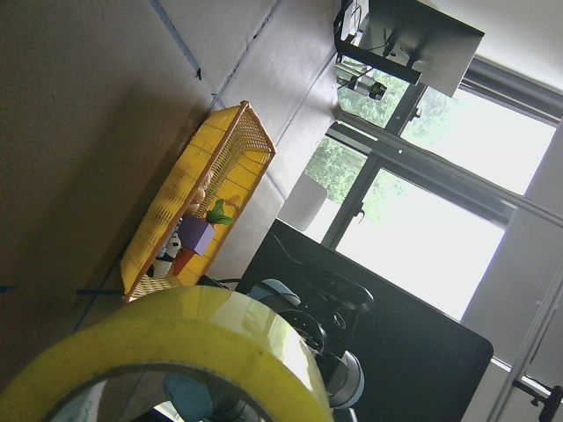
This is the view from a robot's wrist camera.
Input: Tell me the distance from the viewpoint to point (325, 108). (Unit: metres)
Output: 1.045 m
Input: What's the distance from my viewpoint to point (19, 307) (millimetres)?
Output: 463 mm
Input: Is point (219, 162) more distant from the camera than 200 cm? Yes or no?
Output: no
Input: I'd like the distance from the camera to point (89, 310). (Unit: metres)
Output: 0.605 m
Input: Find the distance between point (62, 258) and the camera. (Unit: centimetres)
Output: 49.2 cm
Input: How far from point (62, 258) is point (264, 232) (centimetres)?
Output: 57.6 cm
